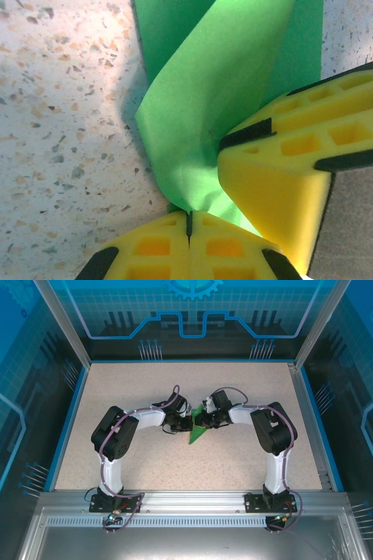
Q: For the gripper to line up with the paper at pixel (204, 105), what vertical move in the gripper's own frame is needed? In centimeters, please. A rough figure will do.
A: The paper at pixel (204, 105) is 5 centimetres up.
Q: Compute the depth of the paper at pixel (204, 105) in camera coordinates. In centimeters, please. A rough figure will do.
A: Somewhere near 8 centimetres.
